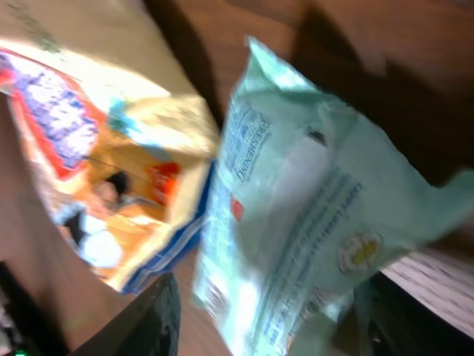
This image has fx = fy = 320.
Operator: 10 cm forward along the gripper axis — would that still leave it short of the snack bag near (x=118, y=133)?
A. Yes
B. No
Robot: B
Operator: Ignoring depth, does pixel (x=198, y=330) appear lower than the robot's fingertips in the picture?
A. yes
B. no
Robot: A
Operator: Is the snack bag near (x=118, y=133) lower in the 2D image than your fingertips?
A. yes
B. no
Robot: B
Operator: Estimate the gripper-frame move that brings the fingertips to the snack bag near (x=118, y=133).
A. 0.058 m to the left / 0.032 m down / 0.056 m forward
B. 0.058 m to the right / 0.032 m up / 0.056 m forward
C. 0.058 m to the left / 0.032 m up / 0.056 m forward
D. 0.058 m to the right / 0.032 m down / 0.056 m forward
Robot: C
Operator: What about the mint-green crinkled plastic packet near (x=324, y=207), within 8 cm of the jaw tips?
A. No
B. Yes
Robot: B
